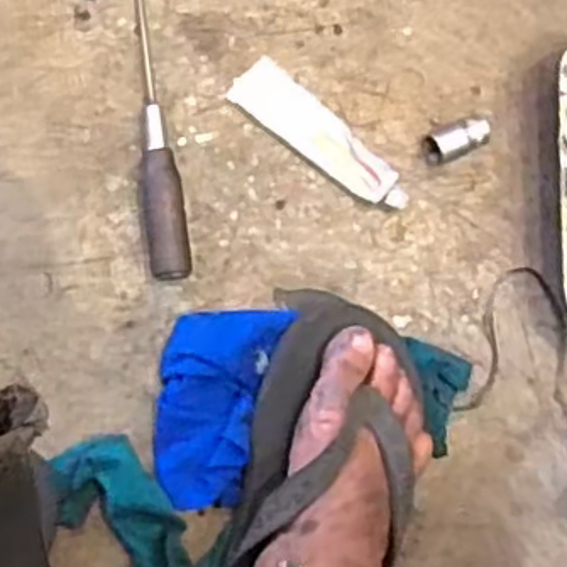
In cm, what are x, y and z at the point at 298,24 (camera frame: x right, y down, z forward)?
(0.9, -18.4, 67.2)

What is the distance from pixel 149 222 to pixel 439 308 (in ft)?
0.702

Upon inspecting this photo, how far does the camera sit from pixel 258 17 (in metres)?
0.666

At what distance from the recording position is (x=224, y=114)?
654 millimetres

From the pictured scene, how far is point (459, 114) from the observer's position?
27.41 inches

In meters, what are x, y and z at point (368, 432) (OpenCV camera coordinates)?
(0.051, 0.093, 0.612)

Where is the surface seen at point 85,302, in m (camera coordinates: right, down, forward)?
(-0.134, 0.012, 0.627)

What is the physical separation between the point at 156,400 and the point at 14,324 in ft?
0.354

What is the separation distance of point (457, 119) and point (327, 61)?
10.2cm

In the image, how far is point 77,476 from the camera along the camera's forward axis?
0.600 m

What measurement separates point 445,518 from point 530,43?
34.6cm

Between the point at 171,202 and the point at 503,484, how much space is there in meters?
0.305

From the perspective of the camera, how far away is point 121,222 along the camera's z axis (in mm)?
633

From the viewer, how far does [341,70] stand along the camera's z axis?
67.7 cm

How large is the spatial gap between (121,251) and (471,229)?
0.249 meters

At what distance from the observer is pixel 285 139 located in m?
0.661

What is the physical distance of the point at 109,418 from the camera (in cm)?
62.5

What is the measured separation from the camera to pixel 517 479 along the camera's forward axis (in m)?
0.694
